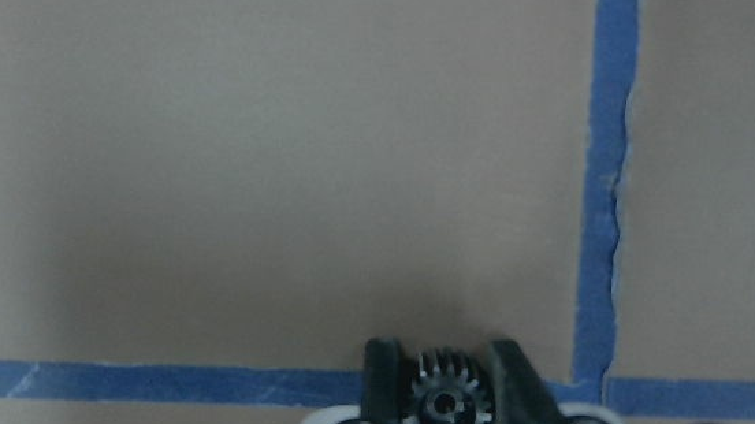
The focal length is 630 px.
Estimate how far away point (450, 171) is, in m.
0.148
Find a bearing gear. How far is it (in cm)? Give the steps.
Location: (449, 411)
Edges: (412, 392), (491, 413)
Size in the image = √((491 - 412)² + (413 - 392)²) = 82 px
Actual size ≈ 1.7 cm
Depth = focal length · actual size / size in the image = 630 · 1.7 / 82 = 13.1 cm
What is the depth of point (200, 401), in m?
0.159
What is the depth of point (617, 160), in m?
0.146
